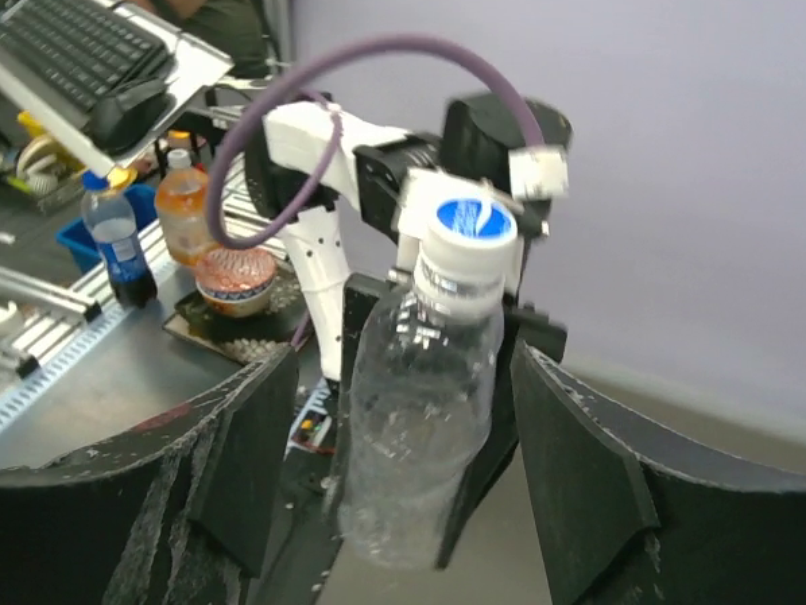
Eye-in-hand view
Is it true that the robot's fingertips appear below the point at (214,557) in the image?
no
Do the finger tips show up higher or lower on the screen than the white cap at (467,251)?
lower
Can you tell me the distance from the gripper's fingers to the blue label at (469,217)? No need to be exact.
about 5 centimetres
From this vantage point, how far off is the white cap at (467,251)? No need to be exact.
about 16 centimetres
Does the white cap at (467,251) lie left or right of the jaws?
right
